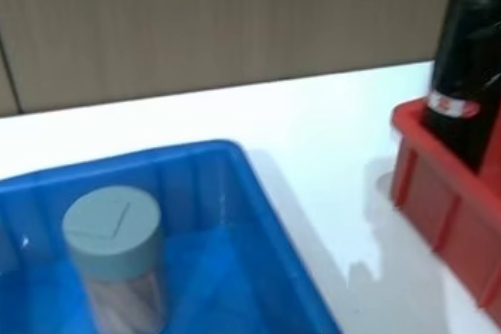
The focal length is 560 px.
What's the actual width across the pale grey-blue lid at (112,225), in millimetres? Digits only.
47
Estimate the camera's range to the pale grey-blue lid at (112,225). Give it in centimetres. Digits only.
27.6
